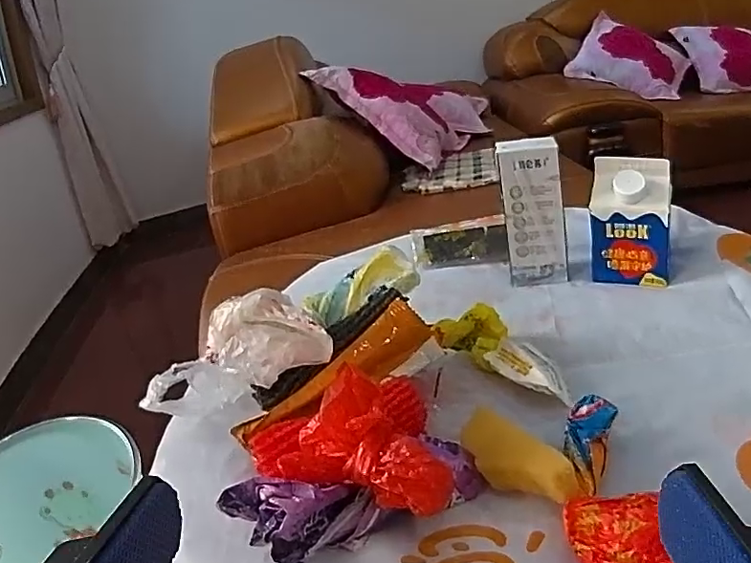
Judging by the image, how wide do you think the white box at pixel (529,163) is?

2.1 inches, roughly.

